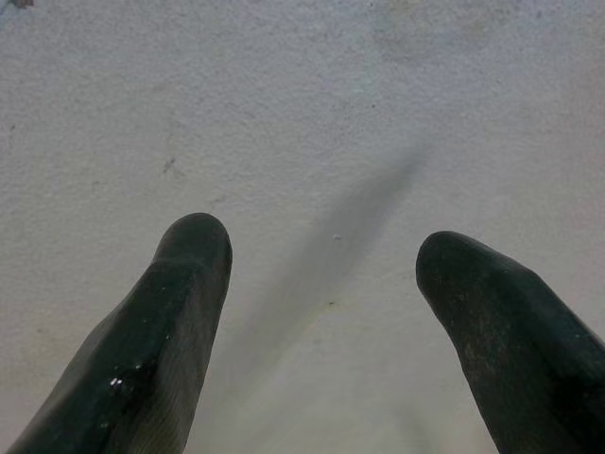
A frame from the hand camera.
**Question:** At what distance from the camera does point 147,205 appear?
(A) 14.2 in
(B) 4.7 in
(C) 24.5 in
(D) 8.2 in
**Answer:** D

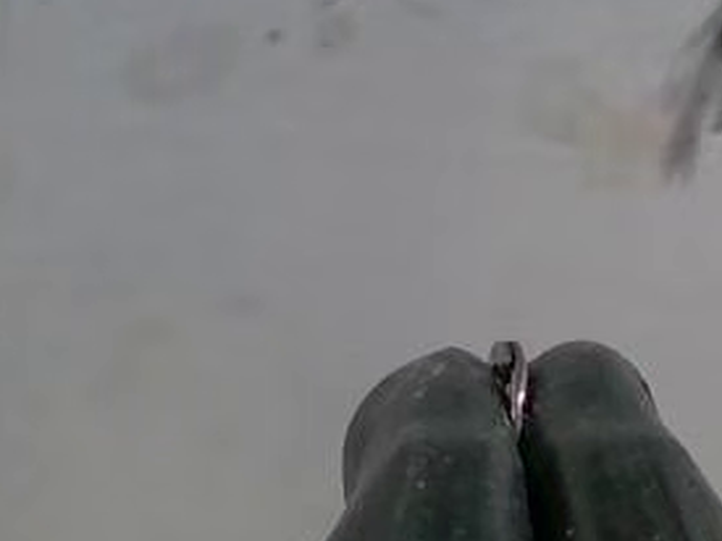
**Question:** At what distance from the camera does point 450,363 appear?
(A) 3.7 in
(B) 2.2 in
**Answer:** A

